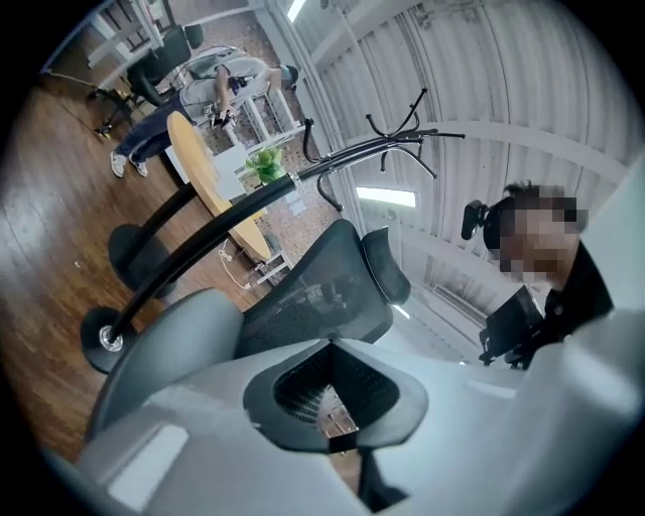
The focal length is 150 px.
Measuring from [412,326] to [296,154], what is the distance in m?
4.526

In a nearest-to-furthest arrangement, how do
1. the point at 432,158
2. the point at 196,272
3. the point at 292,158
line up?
the point at 196,272, the point at 432,158, the point at 292,158

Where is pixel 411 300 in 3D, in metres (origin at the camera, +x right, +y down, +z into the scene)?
(1.873, 0.907, 3.016)

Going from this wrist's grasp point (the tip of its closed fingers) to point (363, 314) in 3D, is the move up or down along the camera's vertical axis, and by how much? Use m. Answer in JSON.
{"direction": "down", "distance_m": 0.149}

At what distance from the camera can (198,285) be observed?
109.0 cm

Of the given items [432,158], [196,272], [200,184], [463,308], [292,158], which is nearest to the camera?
[200,184]

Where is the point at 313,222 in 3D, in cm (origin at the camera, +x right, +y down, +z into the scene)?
(-24.2, -74.4, 296.4)

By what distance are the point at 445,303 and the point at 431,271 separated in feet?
2.081

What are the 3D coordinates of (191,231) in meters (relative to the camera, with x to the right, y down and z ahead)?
(-1.410, -0.298, 1.280)

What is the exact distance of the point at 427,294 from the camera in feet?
7.840

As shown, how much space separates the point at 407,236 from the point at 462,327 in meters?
1.782

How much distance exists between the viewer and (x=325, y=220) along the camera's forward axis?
9.991 feet

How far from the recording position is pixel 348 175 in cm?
245.1

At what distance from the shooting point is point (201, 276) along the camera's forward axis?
119.3cm

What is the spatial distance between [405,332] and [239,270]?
3943 millimetres

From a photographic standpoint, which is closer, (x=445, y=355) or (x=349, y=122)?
(x=349, y=122)

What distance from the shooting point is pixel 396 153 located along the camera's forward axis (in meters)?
1.744

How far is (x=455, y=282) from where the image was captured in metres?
2.036

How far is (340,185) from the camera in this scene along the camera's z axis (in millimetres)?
2749

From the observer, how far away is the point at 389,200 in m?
1.807

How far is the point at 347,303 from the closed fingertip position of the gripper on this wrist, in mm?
394

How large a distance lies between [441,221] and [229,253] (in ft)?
10.144

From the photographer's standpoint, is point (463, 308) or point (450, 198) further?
point (463, 308)

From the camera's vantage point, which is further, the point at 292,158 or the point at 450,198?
the point at 292,158

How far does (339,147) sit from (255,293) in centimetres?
273.0

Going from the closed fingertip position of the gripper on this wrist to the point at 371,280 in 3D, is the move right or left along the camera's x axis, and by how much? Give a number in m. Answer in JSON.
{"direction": "right", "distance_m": 0.159}

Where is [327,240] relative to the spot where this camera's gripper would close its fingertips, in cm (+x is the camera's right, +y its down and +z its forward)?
(-0.5, -10.9, 32.5)
